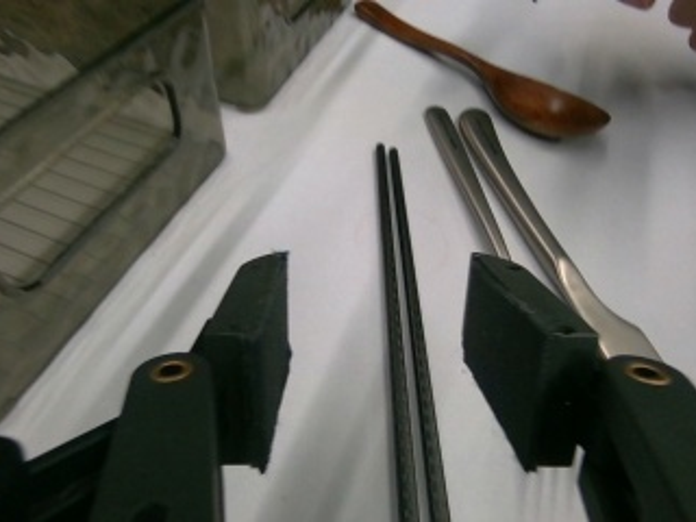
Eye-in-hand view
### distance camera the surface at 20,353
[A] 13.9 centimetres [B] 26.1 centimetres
A

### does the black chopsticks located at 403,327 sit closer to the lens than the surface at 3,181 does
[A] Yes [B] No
B

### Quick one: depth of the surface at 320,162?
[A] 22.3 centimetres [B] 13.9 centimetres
A

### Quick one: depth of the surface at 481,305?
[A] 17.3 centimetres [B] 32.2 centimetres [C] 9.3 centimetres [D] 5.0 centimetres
C

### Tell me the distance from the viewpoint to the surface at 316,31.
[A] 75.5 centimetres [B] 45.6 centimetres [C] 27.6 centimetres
C

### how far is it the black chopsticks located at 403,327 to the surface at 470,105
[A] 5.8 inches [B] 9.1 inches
A

